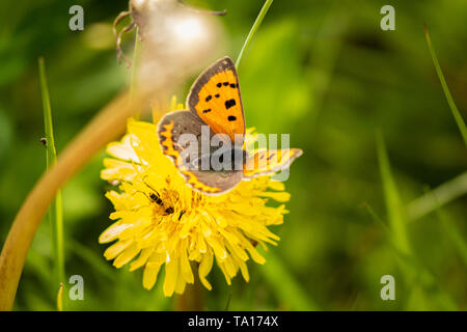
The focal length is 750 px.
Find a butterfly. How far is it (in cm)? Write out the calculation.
Location: (221, 123)
Endpoints: (194, 82), (238, 183)
Span in pixels = √((238 - 194)² + (183 - 82)²) = 110 px
True span ≈ 1.8 cm
Distance = focal length × true span / span in pixels = 750 × 1.8 / 110 = 12.3 cm
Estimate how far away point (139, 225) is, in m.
0.116
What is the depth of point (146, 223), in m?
0.116
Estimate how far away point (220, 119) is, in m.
0.123
